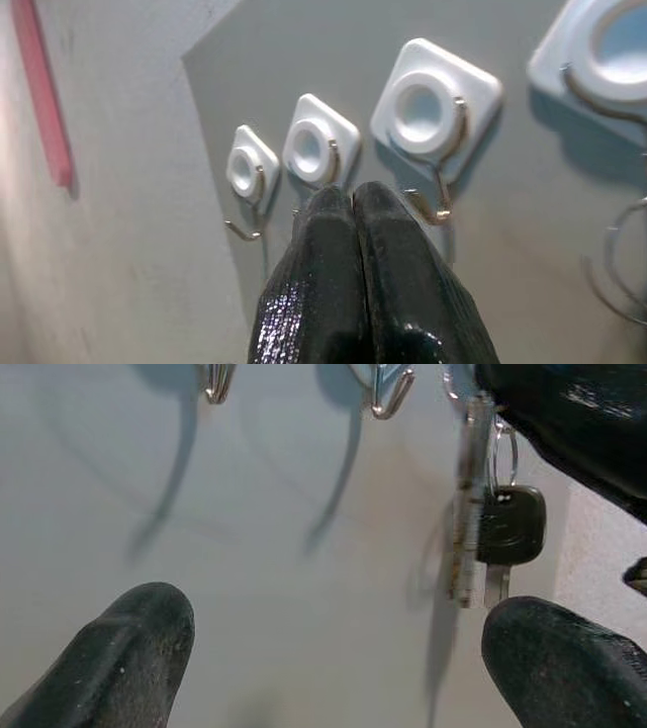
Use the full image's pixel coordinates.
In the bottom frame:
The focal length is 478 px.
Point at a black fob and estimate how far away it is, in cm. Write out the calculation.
Location: (511, 523)
Edge pixels: (508, 566), (516, 486)
Size in pixels = sqrt((516 - 508)**2 + (566 - 486)**2) = 80 px
True size ~ 3.5 cm
Depth = focal length * true size / size in pixels = 478 * 3.5 / 80 = 20.9 cm
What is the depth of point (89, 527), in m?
0.137
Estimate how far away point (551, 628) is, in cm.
8.1
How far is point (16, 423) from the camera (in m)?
0.123
